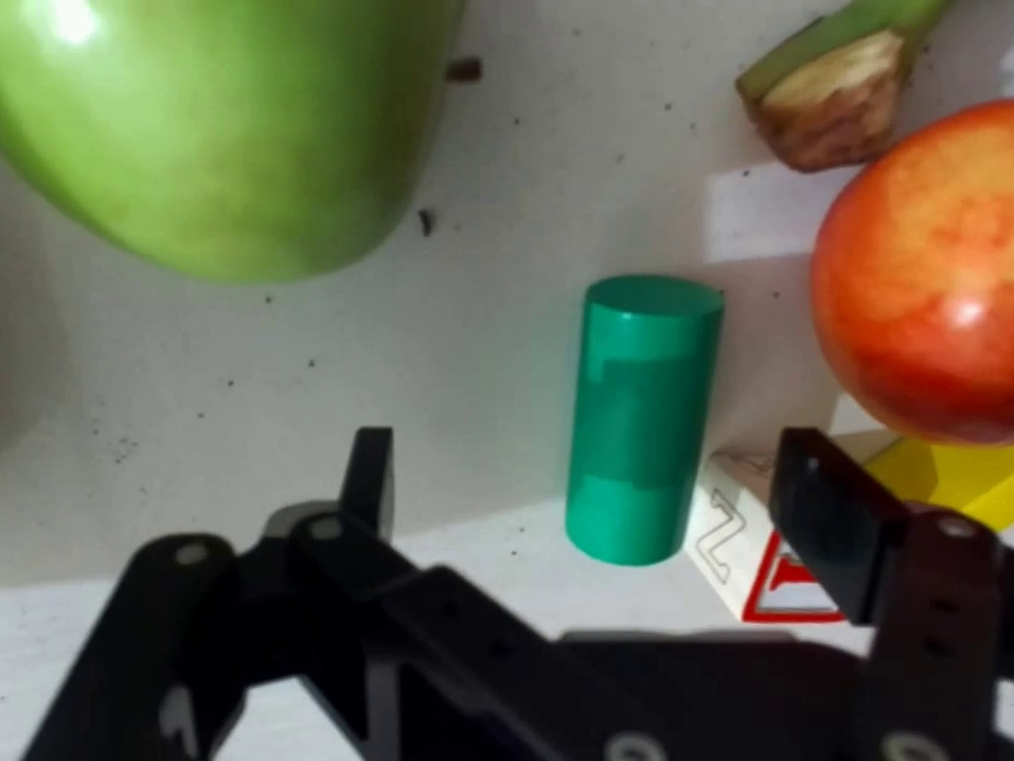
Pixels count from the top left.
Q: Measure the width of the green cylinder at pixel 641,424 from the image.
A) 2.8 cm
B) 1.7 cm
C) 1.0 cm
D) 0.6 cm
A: A
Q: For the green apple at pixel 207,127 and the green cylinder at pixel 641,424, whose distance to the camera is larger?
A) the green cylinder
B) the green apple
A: A
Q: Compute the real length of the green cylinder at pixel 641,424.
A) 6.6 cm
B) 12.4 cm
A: A
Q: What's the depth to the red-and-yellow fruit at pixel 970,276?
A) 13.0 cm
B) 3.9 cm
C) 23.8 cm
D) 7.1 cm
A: A
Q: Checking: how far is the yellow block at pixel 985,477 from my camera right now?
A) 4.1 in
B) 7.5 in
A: B
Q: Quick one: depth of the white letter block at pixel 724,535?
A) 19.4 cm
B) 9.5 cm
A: A
